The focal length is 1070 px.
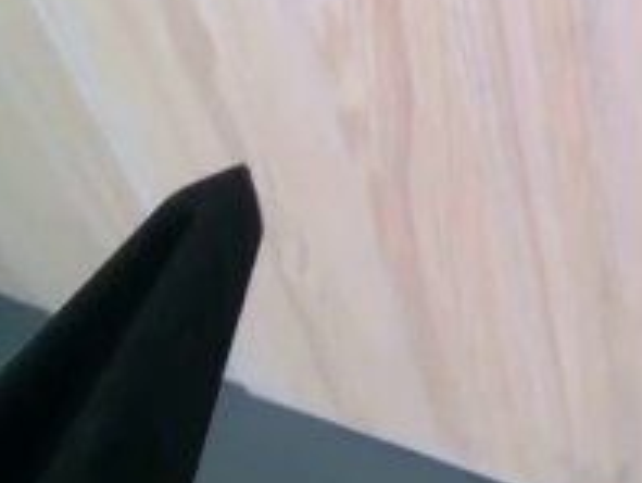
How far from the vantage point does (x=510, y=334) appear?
727 mm

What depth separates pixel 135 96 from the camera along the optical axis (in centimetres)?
72.4

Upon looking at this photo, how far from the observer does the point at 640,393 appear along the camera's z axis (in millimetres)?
701

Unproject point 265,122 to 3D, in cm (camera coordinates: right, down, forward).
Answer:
(-2.9, -7.2, 67.4)

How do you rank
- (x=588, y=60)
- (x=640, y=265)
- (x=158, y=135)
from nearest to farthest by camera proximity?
(x=588, y=60)
(x=640, y=265)
(x=158, y=135)

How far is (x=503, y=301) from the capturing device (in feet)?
2.29

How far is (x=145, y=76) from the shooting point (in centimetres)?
70.1

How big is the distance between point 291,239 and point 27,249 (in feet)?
1.13

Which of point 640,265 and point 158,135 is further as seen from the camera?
point 158,135

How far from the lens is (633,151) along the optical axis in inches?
20.98

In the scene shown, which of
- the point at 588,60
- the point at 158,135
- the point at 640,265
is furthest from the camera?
the point at 158,135

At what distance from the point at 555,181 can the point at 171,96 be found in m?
0.26

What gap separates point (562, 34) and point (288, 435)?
0.65 metres

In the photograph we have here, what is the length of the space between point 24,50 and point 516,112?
354mm

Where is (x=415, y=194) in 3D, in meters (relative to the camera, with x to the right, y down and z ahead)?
(0.060, -0.028, 0.657)

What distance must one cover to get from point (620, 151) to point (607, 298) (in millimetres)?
133

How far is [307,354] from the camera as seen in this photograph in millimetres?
899

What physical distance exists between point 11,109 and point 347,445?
43.2cm

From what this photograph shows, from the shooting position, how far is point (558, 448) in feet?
2.69

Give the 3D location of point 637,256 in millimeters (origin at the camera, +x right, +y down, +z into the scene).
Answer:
(183, 9, 595)

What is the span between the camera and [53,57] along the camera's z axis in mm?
741
